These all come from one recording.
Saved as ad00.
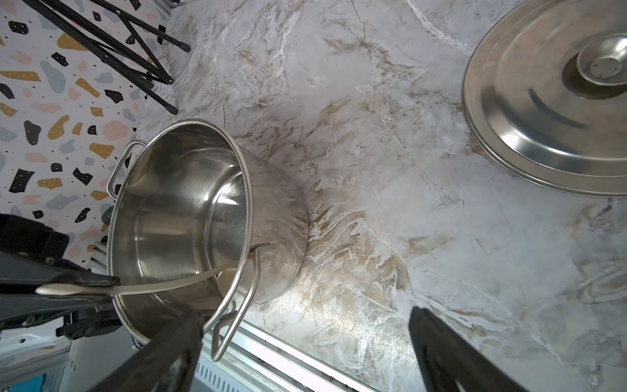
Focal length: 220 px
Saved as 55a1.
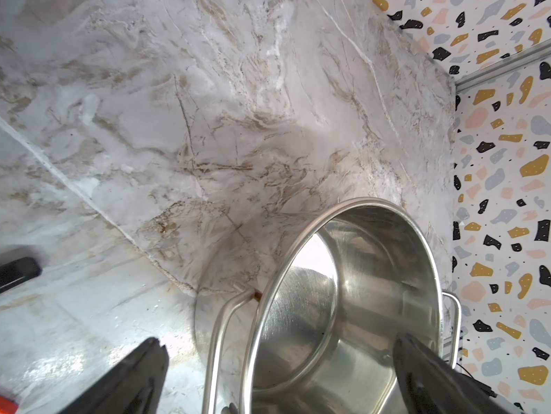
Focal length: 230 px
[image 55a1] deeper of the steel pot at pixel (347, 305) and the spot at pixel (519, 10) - the spot at pixel (519, 10)
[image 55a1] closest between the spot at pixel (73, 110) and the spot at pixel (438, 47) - the spot at pixel (73, 110)
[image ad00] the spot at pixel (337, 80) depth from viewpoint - 0.404 meters
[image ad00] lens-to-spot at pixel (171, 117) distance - 0.602 meters
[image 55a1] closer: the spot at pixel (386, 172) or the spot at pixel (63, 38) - the spot at pixel (63, 38)
